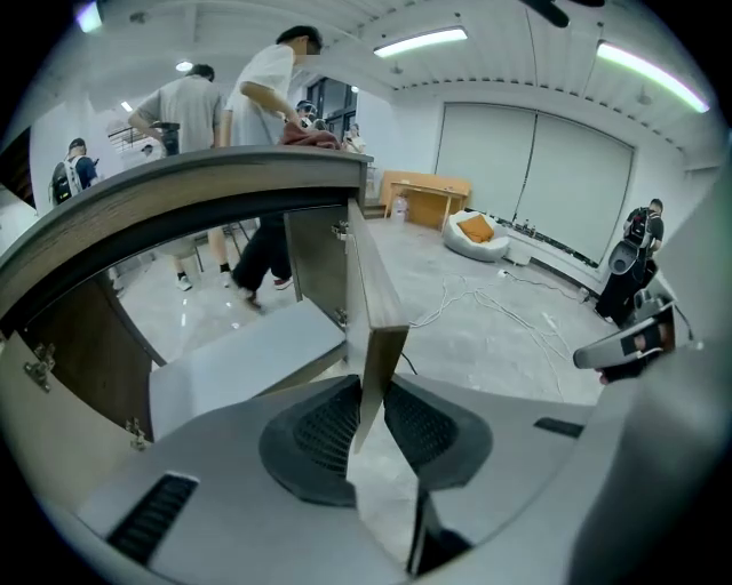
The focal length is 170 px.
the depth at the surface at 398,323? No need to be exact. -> About 0.07 meters.
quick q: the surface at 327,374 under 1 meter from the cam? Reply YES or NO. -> YES.
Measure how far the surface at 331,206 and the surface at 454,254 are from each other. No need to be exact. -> About 2.11 meters.
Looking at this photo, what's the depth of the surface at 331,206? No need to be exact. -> Estimated at 0.33 meters.
